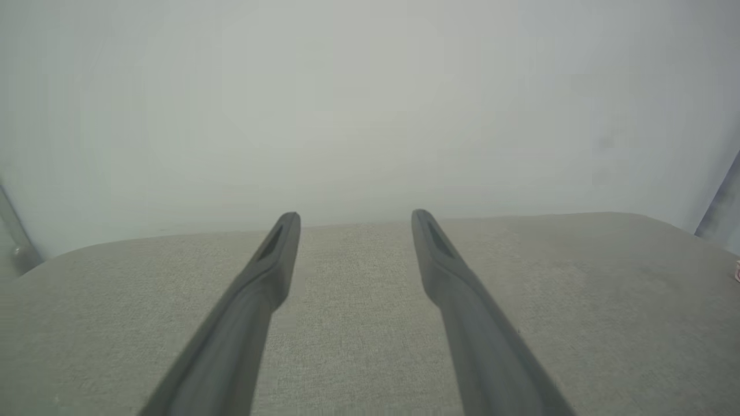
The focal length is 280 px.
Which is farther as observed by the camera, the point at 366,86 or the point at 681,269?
the point at 366,86

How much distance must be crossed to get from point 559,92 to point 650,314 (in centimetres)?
52.3

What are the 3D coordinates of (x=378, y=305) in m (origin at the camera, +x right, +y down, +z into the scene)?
(0.008, 0.116, 0.298)

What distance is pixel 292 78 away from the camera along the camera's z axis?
1.786 feet

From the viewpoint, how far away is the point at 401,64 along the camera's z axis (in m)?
0.57

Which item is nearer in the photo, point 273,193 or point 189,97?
point 189,97

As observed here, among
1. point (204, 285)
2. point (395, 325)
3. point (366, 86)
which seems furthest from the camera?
point (366, 86)

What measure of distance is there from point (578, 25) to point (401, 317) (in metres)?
0.71

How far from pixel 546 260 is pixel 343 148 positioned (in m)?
0.42

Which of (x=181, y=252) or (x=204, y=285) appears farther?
(x=181, y=252)

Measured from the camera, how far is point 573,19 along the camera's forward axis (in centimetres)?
58.4

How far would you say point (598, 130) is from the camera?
0.70m

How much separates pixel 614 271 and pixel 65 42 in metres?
0.94

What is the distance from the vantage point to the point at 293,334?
0.26 meters

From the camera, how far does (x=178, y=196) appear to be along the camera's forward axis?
1.971 feet

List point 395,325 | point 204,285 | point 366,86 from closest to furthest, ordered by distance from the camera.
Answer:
point 395,325 < point 204,285 < point 366,86

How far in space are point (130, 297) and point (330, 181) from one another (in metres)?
0.41

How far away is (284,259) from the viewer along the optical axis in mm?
85

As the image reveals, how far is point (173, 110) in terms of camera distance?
534 mm

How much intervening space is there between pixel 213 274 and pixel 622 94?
94.0 centimetres

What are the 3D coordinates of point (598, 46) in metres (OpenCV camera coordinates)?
(0.511, -0.335, 0.614)

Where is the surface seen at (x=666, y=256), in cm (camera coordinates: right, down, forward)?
(43.9, 9.2, 40.0)

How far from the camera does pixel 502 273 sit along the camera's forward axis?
1.158ft
